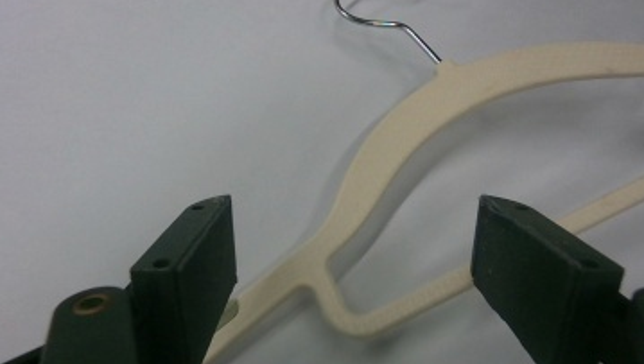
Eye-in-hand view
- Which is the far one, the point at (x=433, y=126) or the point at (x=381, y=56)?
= point at (x=381, y=56)
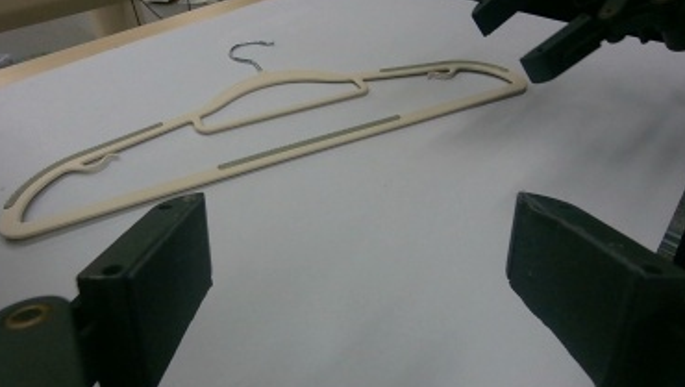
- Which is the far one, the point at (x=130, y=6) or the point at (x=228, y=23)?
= point at (x=130, y=6)
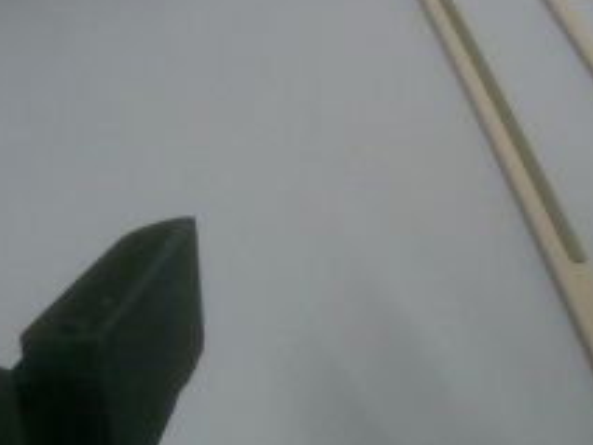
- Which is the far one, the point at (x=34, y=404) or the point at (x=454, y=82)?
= point at (x=454, y=82)
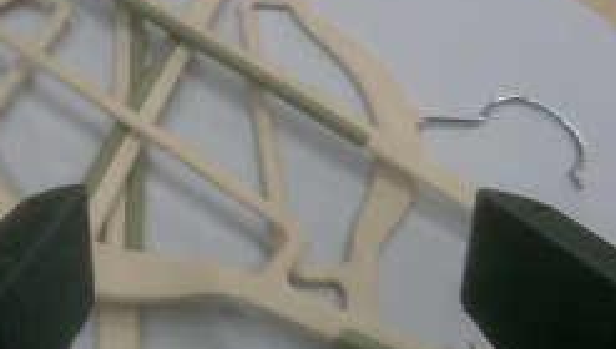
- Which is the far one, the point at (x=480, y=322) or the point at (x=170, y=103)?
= point at (x=170, y=103)
